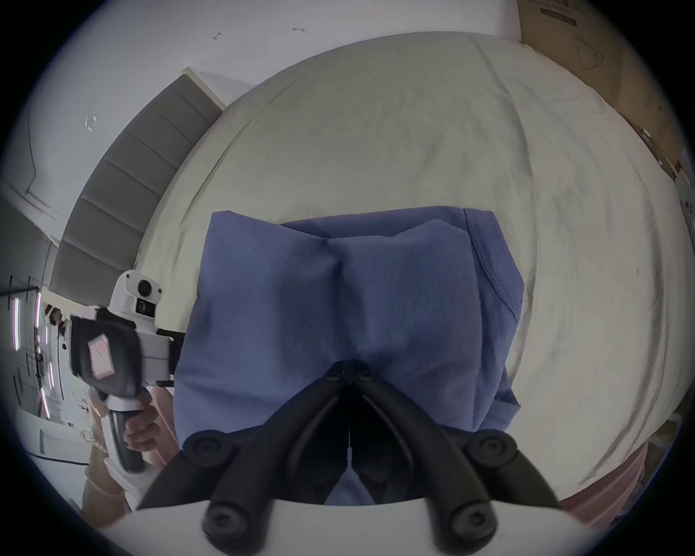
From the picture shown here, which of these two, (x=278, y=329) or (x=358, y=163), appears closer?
(x=278, y=329)

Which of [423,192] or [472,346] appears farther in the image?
[423,192]

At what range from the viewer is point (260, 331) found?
124 mm

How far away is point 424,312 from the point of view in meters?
0.095

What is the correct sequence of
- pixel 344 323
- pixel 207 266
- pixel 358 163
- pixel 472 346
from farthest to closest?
1. pixel 358 163
2. pixel 207 266
3. pixel 344 323
4. pixel 472 346

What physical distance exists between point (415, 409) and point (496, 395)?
0.066m

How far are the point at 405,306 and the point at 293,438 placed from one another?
0.077m

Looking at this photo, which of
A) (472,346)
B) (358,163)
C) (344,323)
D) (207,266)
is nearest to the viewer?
(472,346)

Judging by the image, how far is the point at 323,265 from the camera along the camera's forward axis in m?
0.125

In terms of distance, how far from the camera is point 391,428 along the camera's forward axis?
0.057 metres

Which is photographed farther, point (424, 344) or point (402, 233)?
point (402, 233)

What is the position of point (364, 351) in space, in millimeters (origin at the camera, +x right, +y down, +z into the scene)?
(9, 39, 107)

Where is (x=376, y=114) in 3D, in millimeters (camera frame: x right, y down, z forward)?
(33, -186, 184)

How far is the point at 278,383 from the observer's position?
11.5 cm

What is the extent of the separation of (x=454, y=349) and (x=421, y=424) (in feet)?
0.152

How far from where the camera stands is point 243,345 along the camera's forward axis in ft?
0.415

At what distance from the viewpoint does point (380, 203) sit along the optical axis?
143 millimetres

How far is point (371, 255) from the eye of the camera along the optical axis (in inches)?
4.44

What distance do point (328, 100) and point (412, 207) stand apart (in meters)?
0.261

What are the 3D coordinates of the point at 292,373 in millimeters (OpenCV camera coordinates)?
(-33, 57, 113)

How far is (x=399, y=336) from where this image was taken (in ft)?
0.325

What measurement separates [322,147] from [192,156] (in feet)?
2.249

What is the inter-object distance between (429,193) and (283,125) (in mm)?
269
